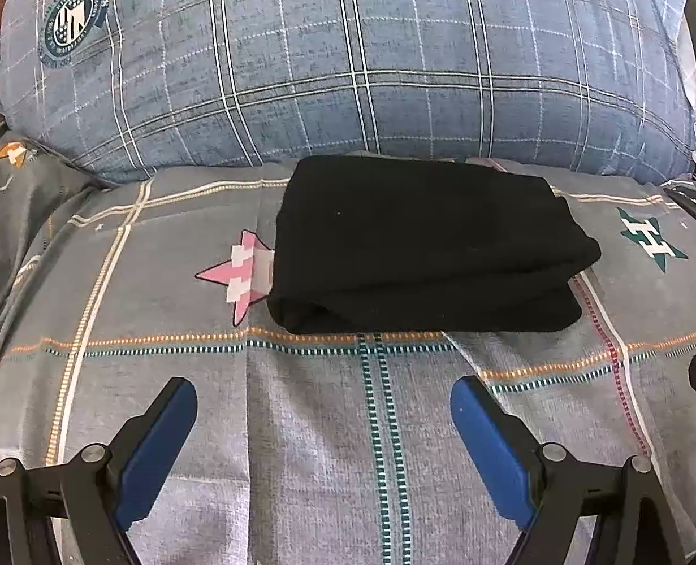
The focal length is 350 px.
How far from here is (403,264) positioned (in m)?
0.181

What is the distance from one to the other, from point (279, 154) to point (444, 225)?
0.289 metres

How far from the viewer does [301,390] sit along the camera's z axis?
0.191 meters

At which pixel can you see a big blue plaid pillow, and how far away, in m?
(340,45), 0.334 m

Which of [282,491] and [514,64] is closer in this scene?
[282,491]

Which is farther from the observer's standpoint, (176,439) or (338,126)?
(338,126)

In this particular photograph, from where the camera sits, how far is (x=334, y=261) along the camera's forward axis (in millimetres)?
186

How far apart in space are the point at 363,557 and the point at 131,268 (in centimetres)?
29.1

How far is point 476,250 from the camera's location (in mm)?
184

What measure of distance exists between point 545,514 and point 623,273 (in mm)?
287

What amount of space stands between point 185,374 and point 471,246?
0.191m

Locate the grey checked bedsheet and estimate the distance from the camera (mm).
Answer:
(329, 480), 161 mm

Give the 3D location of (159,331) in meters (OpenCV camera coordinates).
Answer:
(-0.136, 0.036, 0.224)

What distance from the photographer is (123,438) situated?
0.223 ft

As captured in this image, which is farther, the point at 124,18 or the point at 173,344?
the point at 124,18

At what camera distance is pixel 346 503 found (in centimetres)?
15.4

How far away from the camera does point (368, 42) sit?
0.333 m

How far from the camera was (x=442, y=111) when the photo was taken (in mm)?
378

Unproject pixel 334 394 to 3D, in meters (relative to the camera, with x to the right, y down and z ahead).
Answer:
(-0.007, 0.064, 0.191)
